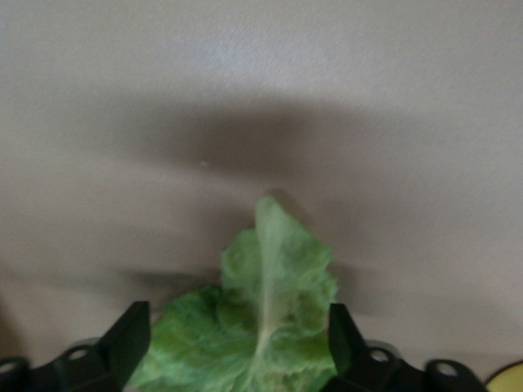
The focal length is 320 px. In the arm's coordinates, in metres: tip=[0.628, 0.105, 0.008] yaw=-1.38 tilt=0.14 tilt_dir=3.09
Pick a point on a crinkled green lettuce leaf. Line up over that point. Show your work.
Crinkled green lettuce leaf: at (249, 334)
Spot straight below the gripper: (242, 312)
Gap right in the picture: about 0.004 m
Gap up in the picture: about -0.010 m
Picture right, in the arm's axes = (cos(yaw), sin(yaw)) = (cos(-1.38), sin(-1.38)) = (0.190, -0.982)
Picture up, in the arm's axes = (-sin(yaw), cos(yaw)) = (0.982, 0.190)
Move = gap right * picture right + gap up * picture up = 0.004 * (0.190, -0.982) + (-0.010) * (0.982, 0.190) = (-0.009, -0.006) m
Goal = tip + move = (0.628, 0.105) + (-0.009, -0.006) = (0.619, 0.099) m
Length of the move = sqrt((-0.009)^2 + (-0.006)^2) = 0.011 m
Lined up already (within 0.02 m)? 0.011 < 0.02, so yes
